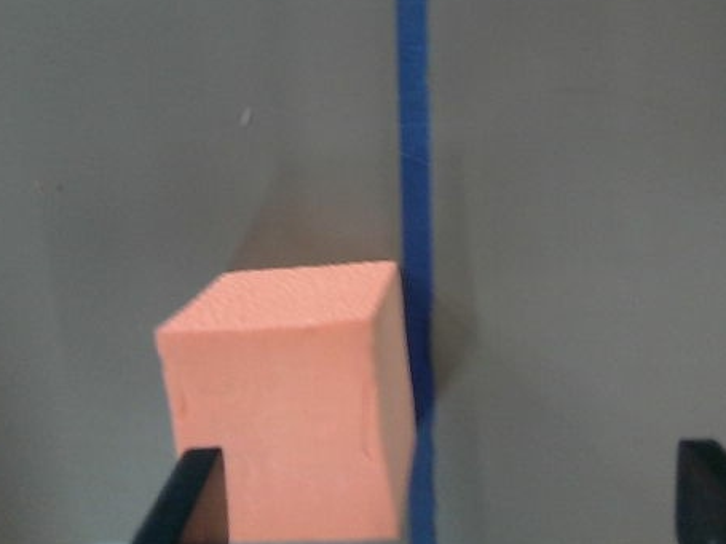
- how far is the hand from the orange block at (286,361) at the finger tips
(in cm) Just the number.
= 5.2
